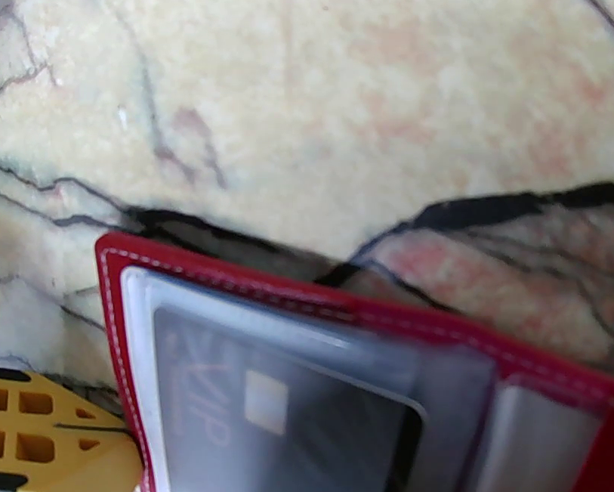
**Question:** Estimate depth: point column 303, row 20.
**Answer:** Roughly 7.4 centimeters

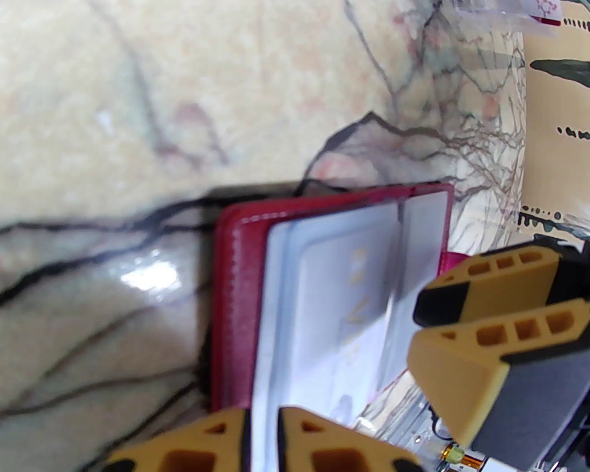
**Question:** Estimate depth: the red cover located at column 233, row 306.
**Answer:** Roughly 8.4 centimeters

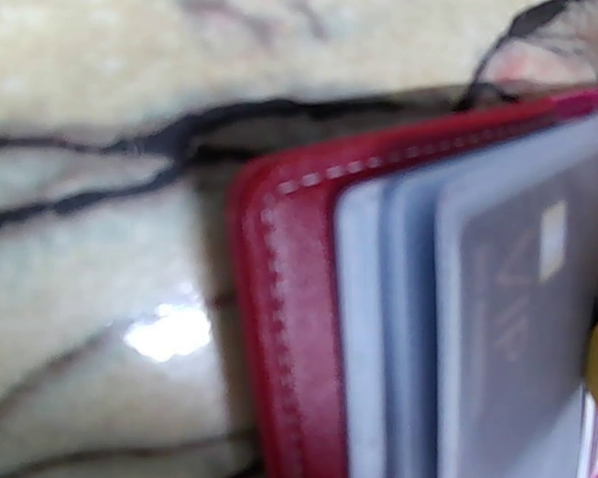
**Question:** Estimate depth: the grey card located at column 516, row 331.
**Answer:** Roughly 8.8 centimeters

